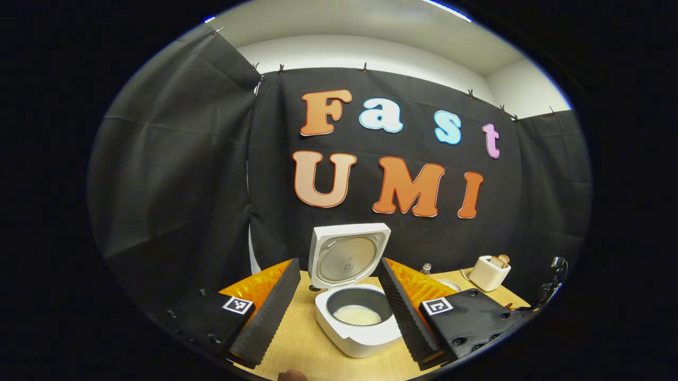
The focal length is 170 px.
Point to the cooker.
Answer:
(360,323)

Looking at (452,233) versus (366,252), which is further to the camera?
(452,233)

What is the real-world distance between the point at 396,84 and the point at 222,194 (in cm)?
117.3

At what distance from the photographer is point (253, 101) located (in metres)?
0.81

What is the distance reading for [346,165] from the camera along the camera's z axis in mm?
829

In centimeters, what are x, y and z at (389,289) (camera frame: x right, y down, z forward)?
(4.1, 8.7, 10.9)

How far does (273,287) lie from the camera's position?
0.09 m

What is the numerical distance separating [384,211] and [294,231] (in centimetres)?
51.8

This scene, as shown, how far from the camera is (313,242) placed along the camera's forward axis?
0.39 meters

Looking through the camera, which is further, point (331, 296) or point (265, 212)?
point (265, 212)

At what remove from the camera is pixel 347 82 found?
793mm

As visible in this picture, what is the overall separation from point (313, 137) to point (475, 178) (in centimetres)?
97.3

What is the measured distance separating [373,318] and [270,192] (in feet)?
2.81

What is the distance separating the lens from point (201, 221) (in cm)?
53.8

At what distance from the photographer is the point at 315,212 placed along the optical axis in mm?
888

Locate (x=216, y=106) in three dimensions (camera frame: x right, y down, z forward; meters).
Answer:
(-0.561, -0.456, 0.536)

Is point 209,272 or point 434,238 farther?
point 434,238

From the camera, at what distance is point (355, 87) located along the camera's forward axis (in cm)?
79.2
